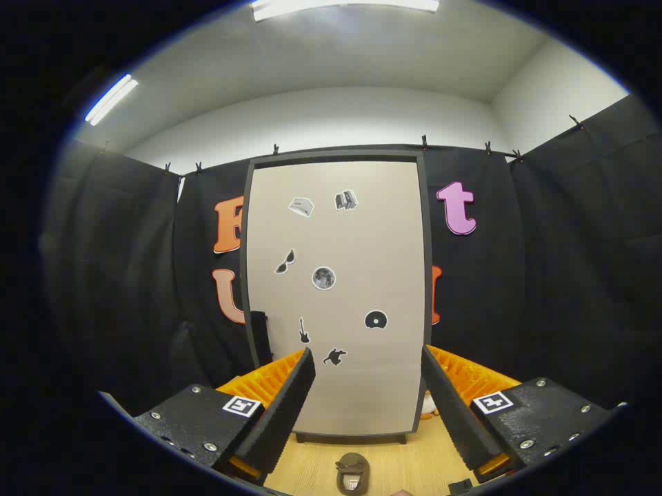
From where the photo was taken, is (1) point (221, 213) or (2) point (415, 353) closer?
(2) point (415, 353)

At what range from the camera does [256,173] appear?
1.385 ft

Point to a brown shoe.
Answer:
(352, 474)

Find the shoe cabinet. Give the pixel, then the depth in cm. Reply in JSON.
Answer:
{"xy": [338, 297], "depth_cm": 36.9}

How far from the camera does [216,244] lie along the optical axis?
1.006m

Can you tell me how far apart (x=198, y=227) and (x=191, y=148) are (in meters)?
0.771

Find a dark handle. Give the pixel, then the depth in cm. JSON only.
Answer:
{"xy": [259, 331], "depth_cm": 35.7}

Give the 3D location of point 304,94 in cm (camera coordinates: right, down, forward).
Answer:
(-23.4, -119.2, 117.8)

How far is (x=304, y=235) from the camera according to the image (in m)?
0.389

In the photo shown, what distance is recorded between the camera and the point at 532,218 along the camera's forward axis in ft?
2.253

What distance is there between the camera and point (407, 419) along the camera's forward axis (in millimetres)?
324

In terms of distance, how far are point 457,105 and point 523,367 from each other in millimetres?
1826

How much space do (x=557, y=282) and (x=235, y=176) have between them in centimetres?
158.3

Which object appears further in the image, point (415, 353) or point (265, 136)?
point (265, 136)

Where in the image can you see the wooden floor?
(394, 458)

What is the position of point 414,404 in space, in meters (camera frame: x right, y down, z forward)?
(0.152, 0.365, 0.326)

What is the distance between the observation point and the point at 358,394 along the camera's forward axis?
1.138 ft

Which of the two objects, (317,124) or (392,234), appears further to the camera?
(317,124)

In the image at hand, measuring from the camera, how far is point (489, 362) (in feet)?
2.424

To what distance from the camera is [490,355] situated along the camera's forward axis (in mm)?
745

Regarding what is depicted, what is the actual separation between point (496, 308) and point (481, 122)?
130.2cm
